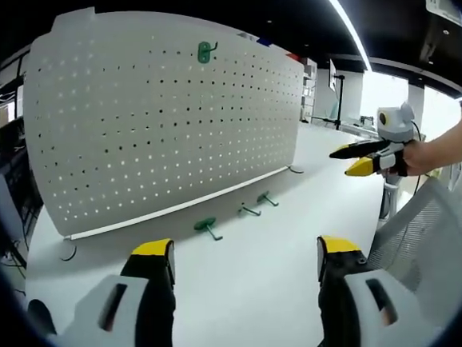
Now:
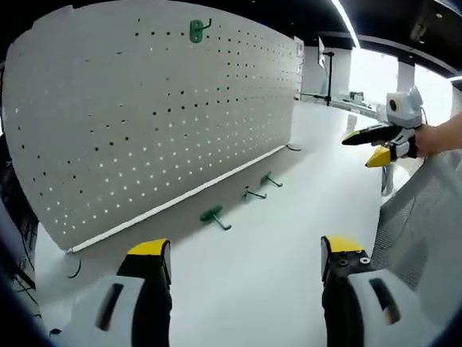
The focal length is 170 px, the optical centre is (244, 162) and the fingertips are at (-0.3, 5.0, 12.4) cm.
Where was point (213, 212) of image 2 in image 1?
[207, 223]
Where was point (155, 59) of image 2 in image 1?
[165, 76]
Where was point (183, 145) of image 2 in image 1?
[186, 157]
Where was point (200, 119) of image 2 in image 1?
[204, 135]
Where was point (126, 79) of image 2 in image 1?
[138, 91]
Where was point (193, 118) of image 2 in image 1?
[197, 134]
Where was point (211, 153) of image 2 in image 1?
[212, 169]
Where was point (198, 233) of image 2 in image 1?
[191, 240]
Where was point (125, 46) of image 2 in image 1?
[138, 61]
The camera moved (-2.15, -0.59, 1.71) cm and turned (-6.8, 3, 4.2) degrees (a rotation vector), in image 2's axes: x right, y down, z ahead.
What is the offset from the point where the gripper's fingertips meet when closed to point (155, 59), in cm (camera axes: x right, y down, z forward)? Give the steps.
In image 1: (165, 76)
Lens distortion: too large to triangulate
Depth by eye ≈ 19.2 cm
Right of the camera ≈ -13.2 cm
Down from the camera ≈ -15.2 cm
From the fingertips = (right, down, depth) - fingertips = (-13.2, -15.2, 19.2) - (-0.3, 5.0, 12.4) = (-12.9, -20.2, 6.8) cm
Between the fingers? no
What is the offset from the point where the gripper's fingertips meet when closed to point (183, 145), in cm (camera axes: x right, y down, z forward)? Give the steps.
In image 1: (186, 157)
Lens distortion: small
Without the rotation = (186, 157) rotated by (6.8, -3, -4.2) degrees = (174, 141)
Parallax in x = 174 - 183 = -9 px, too small to triangulate
Depth by eye ≈ 29.0 cm
Right of the camera ≈ -11.0 cm
Down from the camera ≈ -3.0 cm
From the fingertips = (right, down, depth) - fingertips = (-11.0, -3.0, 29.0) - (-0.3, 5.0, 12.4) = (-10.7, -8.0, 16.6) cm
Between the fingers? no
